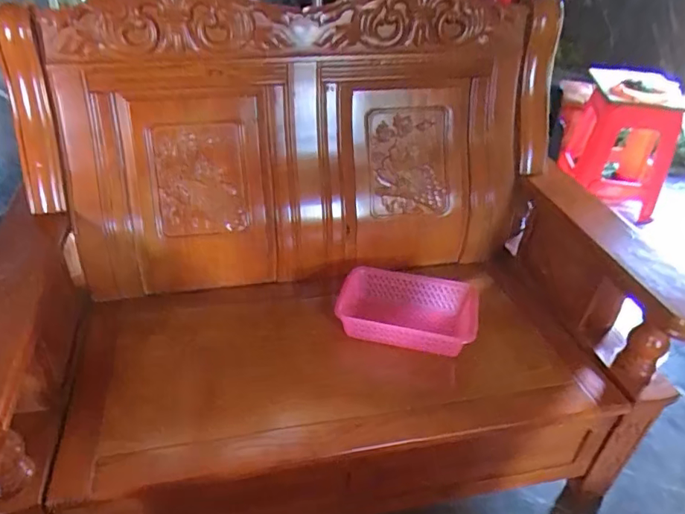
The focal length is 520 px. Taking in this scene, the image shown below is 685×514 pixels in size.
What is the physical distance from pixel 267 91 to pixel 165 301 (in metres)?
0.54

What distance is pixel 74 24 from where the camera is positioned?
0.93m

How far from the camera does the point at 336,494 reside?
1030 mm

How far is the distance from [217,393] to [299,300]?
0.32 m

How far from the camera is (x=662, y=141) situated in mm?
2280

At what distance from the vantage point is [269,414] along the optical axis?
98.5cm

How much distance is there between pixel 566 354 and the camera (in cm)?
121.8

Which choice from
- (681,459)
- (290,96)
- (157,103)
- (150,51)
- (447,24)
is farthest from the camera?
(681,459)

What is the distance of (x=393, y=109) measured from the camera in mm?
1193

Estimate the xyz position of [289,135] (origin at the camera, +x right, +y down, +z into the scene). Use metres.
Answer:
(-0.117, -0.264, 1.123)

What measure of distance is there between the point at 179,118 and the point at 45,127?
0.34m

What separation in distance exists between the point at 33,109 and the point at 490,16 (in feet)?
3.54

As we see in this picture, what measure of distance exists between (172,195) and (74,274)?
0.29 meters

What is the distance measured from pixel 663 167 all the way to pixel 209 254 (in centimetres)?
200.8

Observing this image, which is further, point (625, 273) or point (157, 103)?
point (625, 273)

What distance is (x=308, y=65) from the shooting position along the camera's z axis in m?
1.08

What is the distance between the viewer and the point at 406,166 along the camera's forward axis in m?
1.26

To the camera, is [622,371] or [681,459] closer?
[622,371]

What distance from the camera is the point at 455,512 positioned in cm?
122.1

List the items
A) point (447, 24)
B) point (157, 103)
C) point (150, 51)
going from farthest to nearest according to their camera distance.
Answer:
1. point (447, 24)
2. point (157, 103)
3. point (150, 51)

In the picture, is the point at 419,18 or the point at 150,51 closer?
the point at 150,51

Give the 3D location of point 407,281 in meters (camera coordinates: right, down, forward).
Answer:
(0.150, 0.058, 1.225)

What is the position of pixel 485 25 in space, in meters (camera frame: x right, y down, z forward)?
(0.338, -0.551, 1.264)
